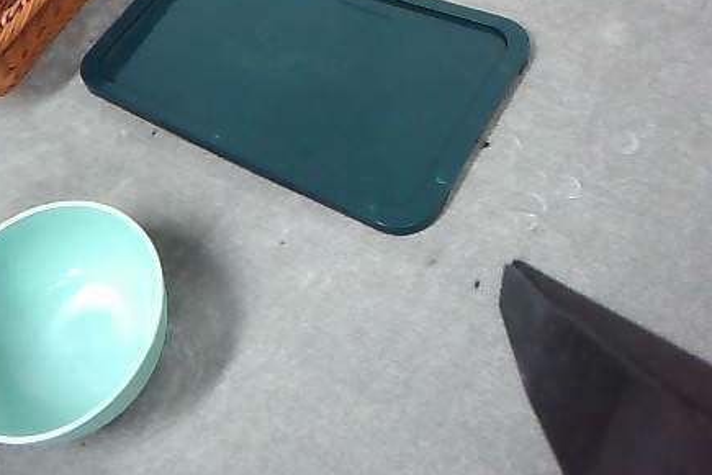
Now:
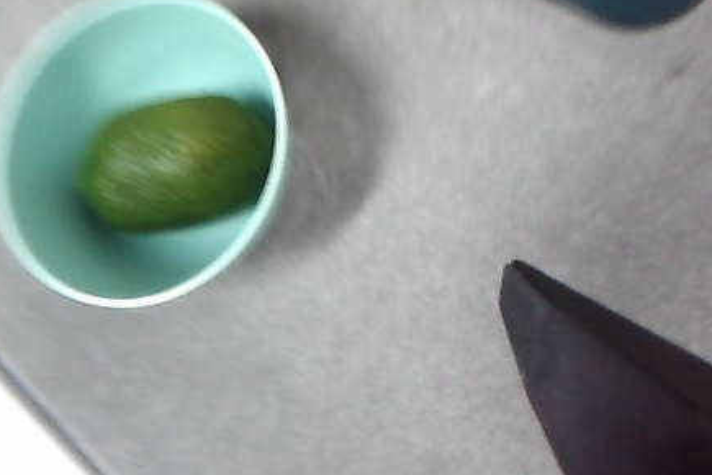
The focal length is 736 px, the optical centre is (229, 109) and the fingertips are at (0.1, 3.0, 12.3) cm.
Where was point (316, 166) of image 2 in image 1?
[187, 347]
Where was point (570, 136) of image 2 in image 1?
[366, 310]
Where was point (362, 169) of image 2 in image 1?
[222, 346]
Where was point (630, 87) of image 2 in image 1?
[402, 273]
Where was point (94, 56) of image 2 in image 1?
[17, 254]
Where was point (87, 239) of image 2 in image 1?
out of view
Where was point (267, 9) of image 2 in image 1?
[151, 227]
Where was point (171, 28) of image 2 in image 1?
[79, 232]
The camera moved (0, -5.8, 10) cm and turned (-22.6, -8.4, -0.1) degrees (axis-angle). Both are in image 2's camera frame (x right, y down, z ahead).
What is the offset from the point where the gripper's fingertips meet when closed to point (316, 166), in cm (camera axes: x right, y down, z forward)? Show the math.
Same point in image 1: (187, 347)
Lens distortion: small
With the camera's turn undone = (187, 347) rotated by (22.6, 8.4, 0.1) degrees = (296, 48)
Shift in y = 48 - 166 = -118 px
Pixels from centre = 48 - 109 = -61 px
Depth = (focal length * move down - pixels from centre * move ahead) / shift = (736 * (-5.8) - (-61) * 10) / (-118) = (-4268.8 - (-610)) / (-118) = -3658.8 / (-118) = 31.0 cm
Right of the camera = (x - centre x) * depth / focal length = (316 - 229) * 31.0 / 736 = 3.7 cm
Down from the camera = (y - centre y) * depth / focal length = (166 - 109) * 31.0 / 736 = 2.4 cm
Offset = (right, down, depth) - fingertips = (3.7, 2.4, 31.0) - (0.1, 3.0, 12.3) = (3.6, -0.6, 18.7) cm
Between the fingers? no
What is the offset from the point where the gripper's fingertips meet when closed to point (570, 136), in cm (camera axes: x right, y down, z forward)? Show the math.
Same point in image 1: (366, 310)
Lens distortion: small
With the camera's turn undone = (366, 310) rotated by (22.6, 8.4, 0.1) degrees = (477, 16)
Shift in y = 16 - 136 = -120 px
Pixels from centre = 16 - 109 = -93 px
Depth = (focal length * move down - pixels from centre * move ahead) / shift = (736 * (-5.8) - (-93) * 10) / (-120) = (-4268.8 - (-930)) / (-120) = -3338.8 / (-120) = 27.8 cm
Right of the camera = (x - centre x) * depth / focal length = (570 - 229) * 27.8 / 736 = 12.9 cm
Down from the camera = (y - centre y) * depth / focal length = (136 - 109) * 27.8 / 736 = 1.0 cm
Offset = (right, down, depth) - fingertips = (12.9, 1.0, 27.8) - (0.1, 3.0, 12.3) = (12.8, -2.0, 15.5) cm
Between the fingers? no
